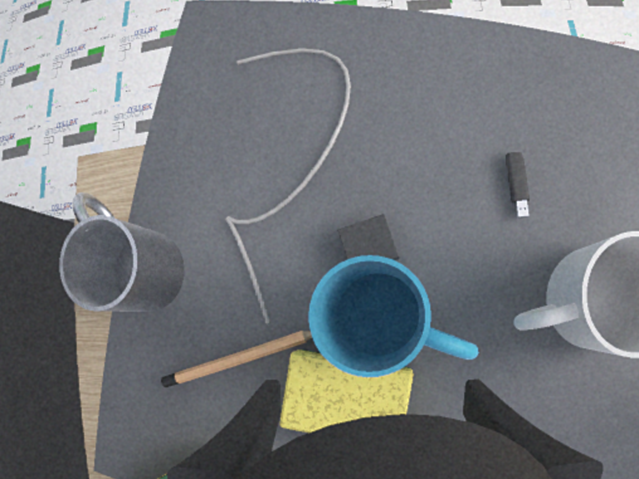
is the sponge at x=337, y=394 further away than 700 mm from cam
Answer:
No.
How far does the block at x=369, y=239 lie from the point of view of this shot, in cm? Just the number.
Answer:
37.0
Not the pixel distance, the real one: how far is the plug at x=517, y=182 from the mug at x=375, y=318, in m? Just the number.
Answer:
0.147
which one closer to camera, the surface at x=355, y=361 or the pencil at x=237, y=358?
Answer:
surface at x=355, y=361
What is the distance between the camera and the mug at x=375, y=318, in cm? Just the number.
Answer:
37.5
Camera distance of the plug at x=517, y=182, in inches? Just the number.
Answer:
14.4
